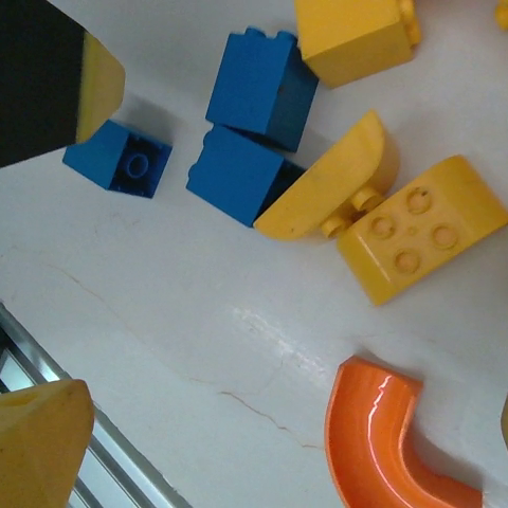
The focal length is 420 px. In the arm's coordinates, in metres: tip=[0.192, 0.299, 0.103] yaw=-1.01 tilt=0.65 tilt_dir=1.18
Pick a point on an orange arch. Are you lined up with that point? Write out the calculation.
Orange arch: pixel (377, 470)
Going straight down, the gripper lands at: (382, 343)
Error right in the picture ≈ 0.000 m
Error up in the picture ≈ -0.049 m
Picture right, in the arm's axes = (cos(yaw), sin(yaw)) = (cos(-1.01), sin(-1.01)) = (0.532, -0.847)
Picture up, in the arm's axes = (-sin(yaw), cos(yaw)) = (0.847, 0.532)
Move = error right · picture right + error up · picture up = 0.000 · (0.532, -0.847) + (-0.049) · (0.847, 0.532) = (-0.042, -0.026) m
New position = tip + move = (0.192, 0.299) + (-0.042, -0.026) = (0.150, 0.273) m
Length of the move = √((-0.042)² + (-0.026)²) = 0.049 m
Lined up (within 0.02 m)? 0.049 ≥ 0.02, so no
